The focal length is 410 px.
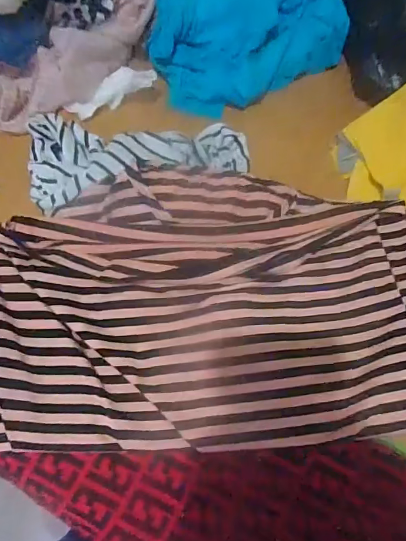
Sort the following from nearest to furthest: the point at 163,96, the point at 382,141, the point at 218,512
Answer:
the point at 218,512 < the point at 382,141 < the point at 163,96

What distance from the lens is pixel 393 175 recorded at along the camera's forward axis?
1.702 feet

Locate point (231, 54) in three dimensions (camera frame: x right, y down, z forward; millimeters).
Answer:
(38, -288, 584)

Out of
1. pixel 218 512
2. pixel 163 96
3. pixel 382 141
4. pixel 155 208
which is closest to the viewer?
pixel 218 512

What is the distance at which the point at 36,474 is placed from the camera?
1.264ft

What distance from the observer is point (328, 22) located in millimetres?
579

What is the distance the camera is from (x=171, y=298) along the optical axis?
1.421ft

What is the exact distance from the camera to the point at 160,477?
382 millimetres

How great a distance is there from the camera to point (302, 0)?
0.584 meters

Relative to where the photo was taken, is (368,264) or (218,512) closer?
(218,512)

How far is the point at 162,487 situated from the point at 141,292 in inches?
7.86

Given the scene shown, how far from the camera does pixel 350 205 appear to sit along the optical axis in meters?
0.504

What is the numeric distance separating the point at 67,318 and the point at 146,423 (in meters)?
0.134

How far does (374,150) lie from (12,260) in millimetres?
455

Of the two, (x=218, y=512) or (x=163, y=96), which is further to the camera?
(x=163, y=96)

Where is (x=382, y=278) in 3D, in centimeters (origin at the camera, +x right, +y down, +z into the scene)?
(20.5, 1.1, 46.6)

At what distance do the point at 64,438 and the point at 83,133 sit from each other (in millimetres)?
368

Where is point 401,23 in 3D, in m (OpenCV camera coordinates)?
(0.252, -0.310, 0.552)

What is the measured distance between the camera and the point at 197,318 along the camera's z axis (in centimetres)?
42.7

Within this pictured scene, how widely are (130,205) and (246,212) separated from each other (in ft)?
0.427

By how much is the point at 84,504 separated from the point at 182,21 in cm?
58.6

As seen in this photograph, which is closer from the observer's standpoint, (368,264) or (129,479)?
(129,479)

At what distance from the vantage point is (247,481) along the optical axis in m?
0.383
